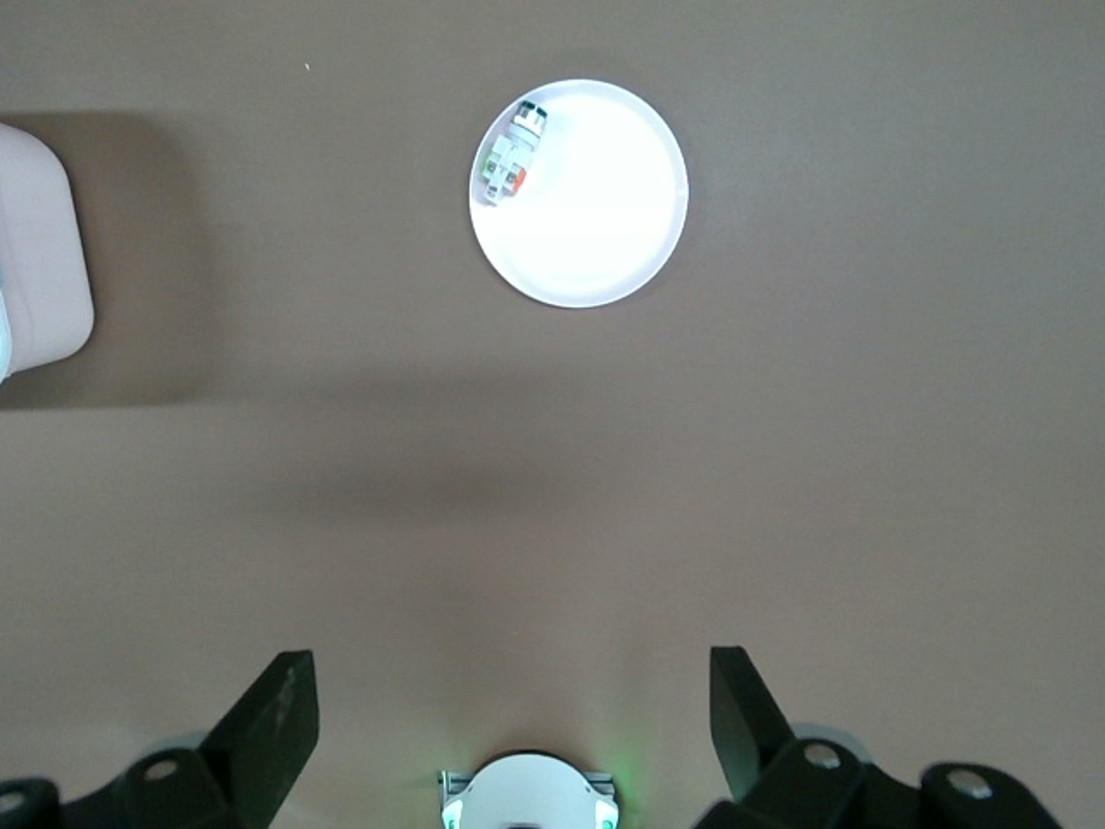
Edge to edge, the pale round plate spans 18.4cm.
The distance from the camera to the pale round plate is 57.7cm.
